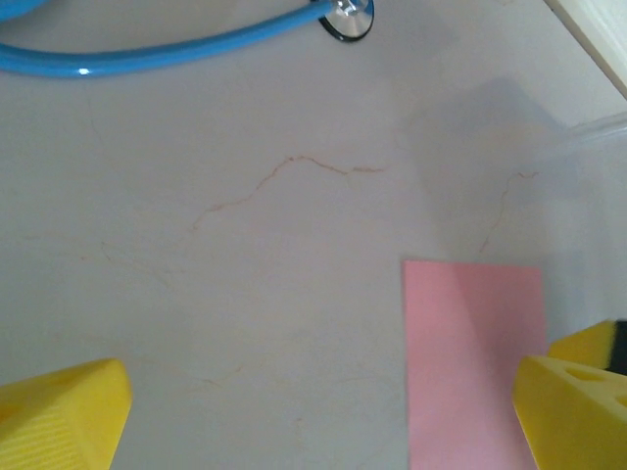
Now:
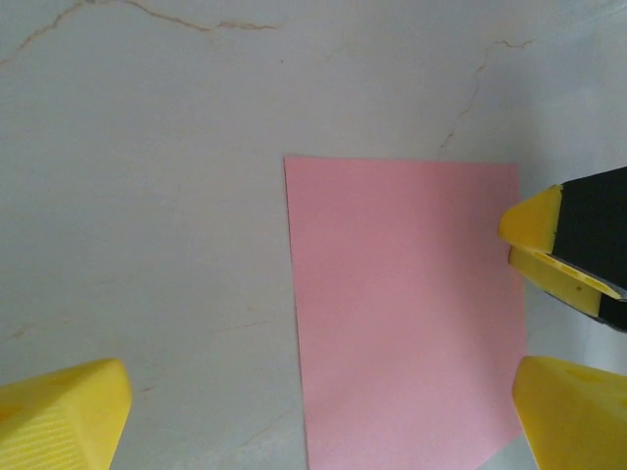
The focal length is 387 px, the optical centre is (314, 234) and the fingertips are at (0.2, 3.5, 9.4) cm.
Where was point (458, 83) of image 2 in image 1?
[490, 205]
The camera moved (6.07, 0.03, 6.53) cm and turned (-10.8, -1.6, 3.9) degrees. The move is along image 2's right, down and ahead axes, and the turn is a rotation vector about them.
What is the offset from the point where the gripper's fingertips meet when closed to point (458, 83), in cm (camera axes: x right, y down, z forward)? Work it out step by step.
Same point in image 1: (490, 205)
Lens distortion: small
With the camera's turn undone = (490, 205) rotated by (10.8, 1.6, -3.9) degrees = (505, 116)
Disparity in x = 505 - 458 = 47 px
Pixels from centre = 505 - 314 = 191 px
Depth = (focal length × move right - pixels from centre × move ahead) / disparity = (387 × 6.07 - 191 × 6.53) / 47 = (2349.09 - 1247.23) / 47 = 1101.86 / 47 = 23.4 cm
Right of the camera ≈ 8.9 cm
Down from the camera ≈ -9.2 cm
From the fingertips = (right, down, depth) - fingertips = (8.9, -9.2, 23.4) - (0.2, 3.5, 9.4) = (8.7, -12.7, 14.0) cm
Between the fingers? no
